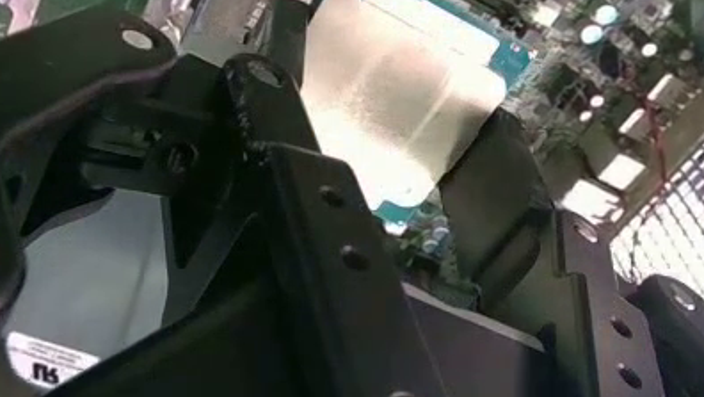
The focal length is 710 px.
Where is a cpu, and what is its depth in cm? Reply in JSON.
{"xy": [400, 95], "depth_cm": 14.5}
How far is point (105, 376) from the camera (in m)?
0.06
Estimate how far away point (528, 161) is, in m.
0.14
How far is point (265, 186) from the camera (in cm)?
8.7
